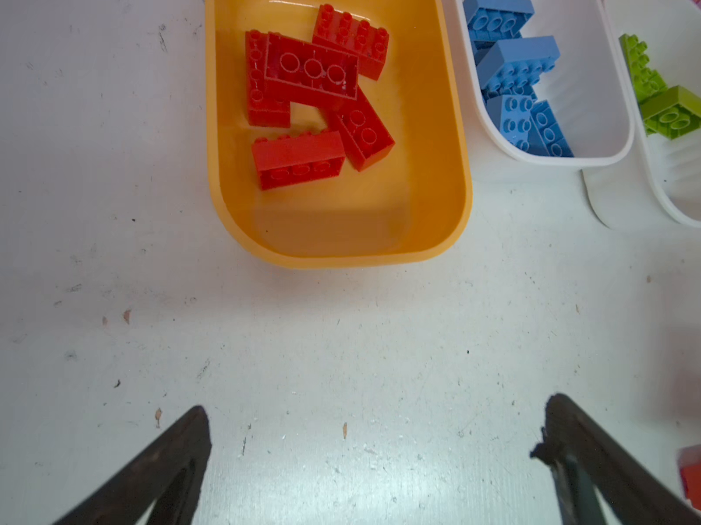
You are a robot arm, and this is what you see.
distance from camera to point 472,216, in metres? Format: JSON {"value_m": 0.275}
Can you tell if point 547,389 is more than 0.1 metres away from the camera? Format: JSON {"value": true}
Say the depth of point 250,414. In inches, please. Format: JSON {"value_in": 7.9}
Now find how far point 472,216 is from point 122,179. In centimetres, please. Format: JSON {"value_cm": 28.2}
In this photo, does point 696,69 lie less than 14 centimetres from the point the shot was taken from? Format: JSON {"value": false}
